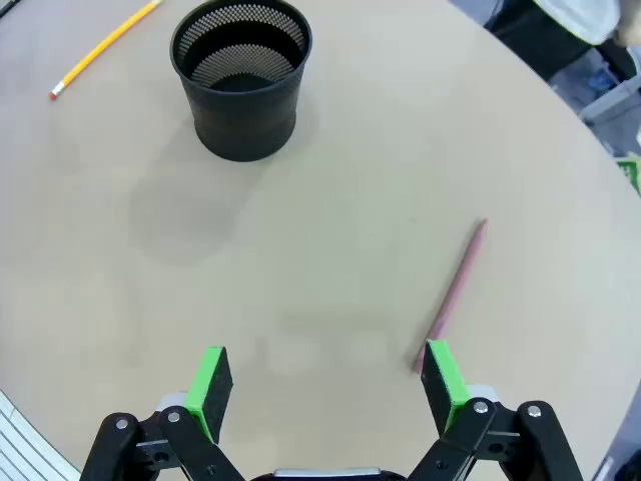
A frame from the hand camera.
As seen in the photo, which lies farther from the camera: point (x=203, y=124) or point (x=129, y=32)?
point (x=129, y=32)
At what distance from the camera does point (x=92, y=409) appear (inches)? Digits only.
8.9
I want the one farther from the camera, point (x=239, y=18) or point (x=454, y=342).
point (x=454, y=342)
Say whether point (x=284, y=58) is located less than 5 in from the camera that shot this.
No
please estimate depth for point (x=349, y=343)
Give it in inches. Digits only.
10.5
